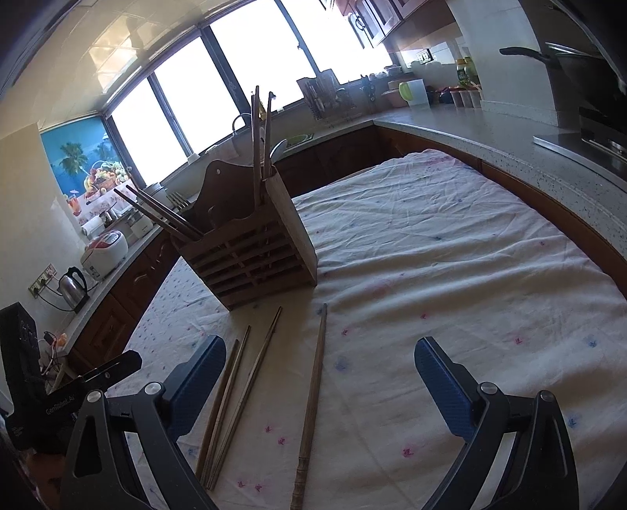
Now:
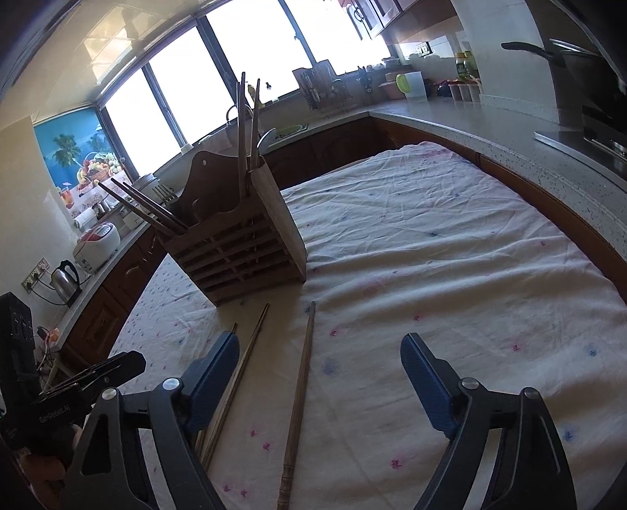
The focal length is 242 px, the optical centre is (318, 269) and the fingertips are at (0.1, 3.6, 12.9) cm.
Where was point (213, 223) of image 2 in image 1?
[228, 229]
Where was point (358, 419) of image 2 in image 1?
[370, 411]
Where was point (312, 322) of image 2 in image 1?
[324, 323]
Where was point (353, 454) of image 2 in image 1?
[366, 444]
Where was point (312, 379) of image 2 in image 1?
[325, 376]
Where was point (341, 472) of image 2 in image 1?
[355, 463]
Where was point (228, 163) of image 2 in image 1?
[241, 172]
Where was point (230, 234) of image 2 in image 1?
[244, 240]
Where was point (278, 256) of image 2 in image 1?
[290, 261]
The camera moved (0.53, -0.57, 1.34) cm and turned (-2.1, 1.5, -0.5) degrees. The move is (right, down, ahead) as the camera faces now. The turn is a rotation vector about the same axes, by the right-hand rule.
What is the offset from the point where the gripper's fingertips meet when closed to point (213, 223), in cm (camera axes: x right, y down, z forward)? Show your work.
Match in image 1: (228, 229)
Lens distortion: small
With the camera's turn undone = (228, 229) rotated by (2.1, -1.5, 0.5) degrees = (220, 219)
Shift in x = 220 - 213 = 7 px, too small to triangulate
Depth: about 23.3 cm
Right of the camera: about -10.9 cm
Down from the camera: about -4.8 cm
From the fingertips = (right, down, depth) - fingertips = (-10.9, -4.8, 23.3) - (0.1, 3.6, 12.9) = (-11.0, -8.4, 10.4) cm
Between the fingers? no
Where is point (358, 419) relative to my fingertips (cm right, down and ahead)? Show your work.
Match in image 1: (370, 411)
Lens distortion: too large to triangulate
Depth: about 14.4 cm
Right of the camera: about 2.8 cm
Down from the camera: about 10.4 cm
From the fingertips = (right, down, depth) - fingertips = (2.8, 10.4, 14.4) - (0.1, 3.6, 12.9) = (2.7, 6.8, 1.5) cm
Between the fingers? no
